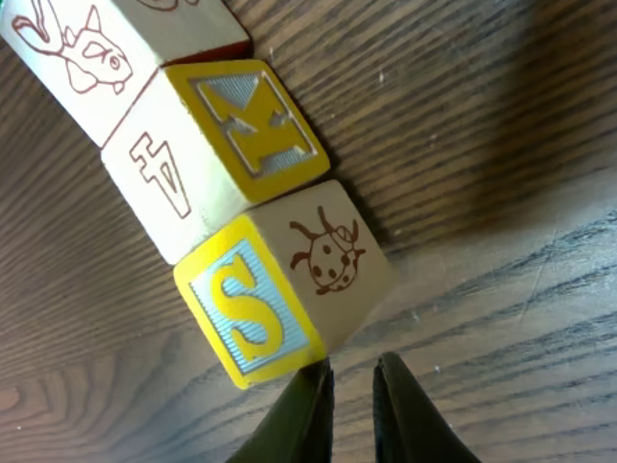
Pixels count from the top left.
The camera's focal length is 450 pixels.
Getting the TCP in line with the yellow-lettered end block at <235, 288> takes 2.3 cm to the left and 1.9 cm up.
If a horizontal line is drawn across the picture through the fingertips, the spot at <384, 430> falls below it.
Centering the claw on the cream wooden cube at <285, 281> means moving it 1.2 cm to the left and 2.3 cm up.
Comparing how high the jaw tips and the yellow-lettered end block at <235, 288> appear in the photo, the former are lower.
